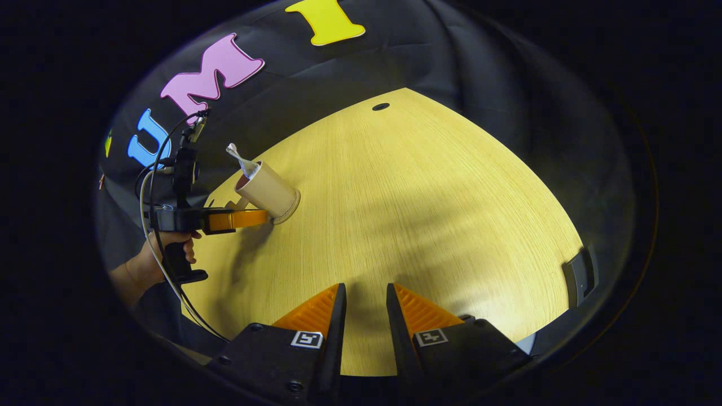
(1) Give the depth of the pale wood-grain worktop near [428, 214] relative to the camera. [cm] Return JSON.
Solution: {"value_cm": 19.9}
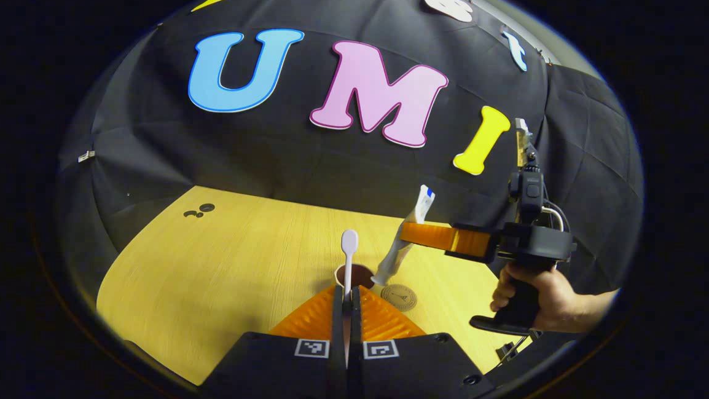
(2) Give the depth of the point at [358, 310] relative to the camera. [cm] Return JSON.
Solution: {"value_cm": 10.1}
